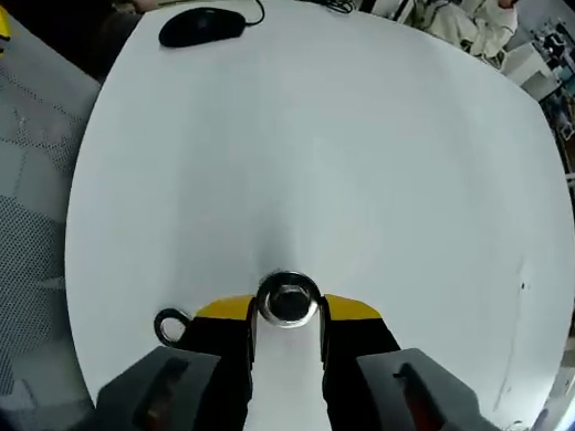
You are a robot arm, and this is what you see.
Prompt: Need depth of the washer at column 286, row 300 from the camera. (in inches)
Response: around 5 in

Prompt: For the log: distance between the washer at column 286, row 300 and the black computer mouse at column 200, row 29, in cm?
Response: around 30 cm

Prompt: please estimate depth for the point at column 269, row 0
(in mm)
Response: around 254 mm

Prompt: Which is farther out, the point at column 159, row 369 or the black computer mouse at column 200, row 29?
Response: the black computer mouse at column 200, row 29

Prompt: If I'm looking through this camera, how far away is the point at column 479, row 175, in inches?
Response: around 9 in

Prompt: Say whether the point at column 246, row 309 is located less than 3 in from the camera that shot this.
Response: no

